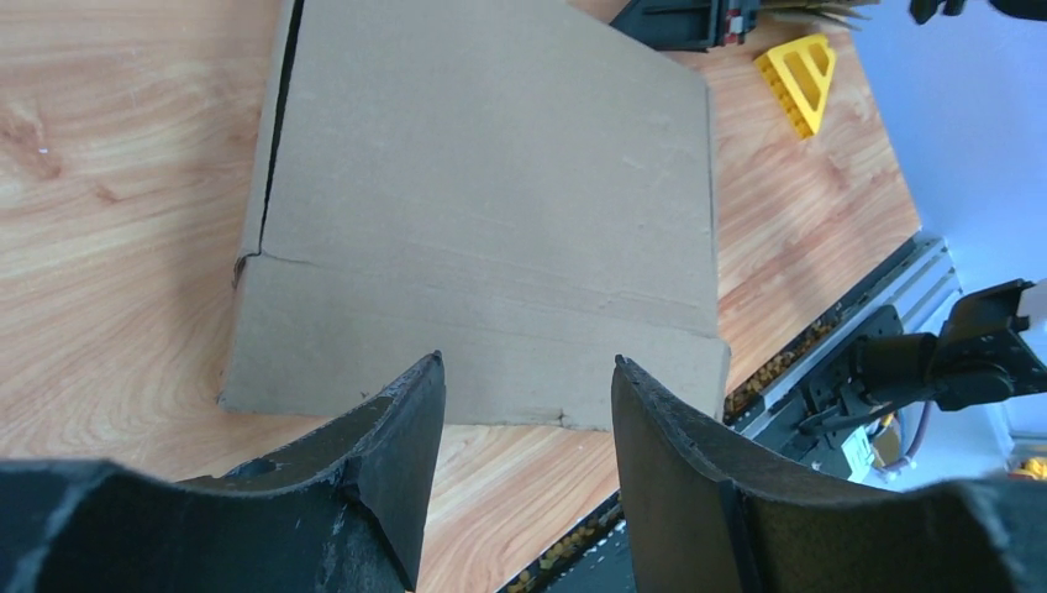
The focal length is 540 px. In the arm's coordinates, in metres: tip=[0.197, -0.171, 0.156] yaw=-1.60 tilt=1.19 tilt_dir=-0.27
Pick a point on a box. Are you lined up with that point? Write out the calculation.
Box: at (482, 221)
Going straight down, the gripper lands at: (380, 391)
Error right in the image ≈ 0.026 m
Error up in the image ≈ 0.077 m
Image right, in the arm's axes = (cos(yaw), sin(yaw)) = (cos(-1.60), sin(-1.60)) = (-0.029, -1.000)
Image up, in the arm's axes = (-sin(yaw), cos(yaw)) = (1.000, -0.029)
Move = error right * image right + error up * image up = 0.026 * (-0.029, -1.000) + 0.077 * (1.000, -0.029) = (0.076, -0.028) m
New position = tip + move = (0.197, -0.171) + (0.076, -0.028) = (0.273, -0.199) m
Distance to move = sqrt(0.076^2 + (-0.028)^2) = 0.081 m
Lined up (within 0.02 m)? 0.081 >= 0.02, so no
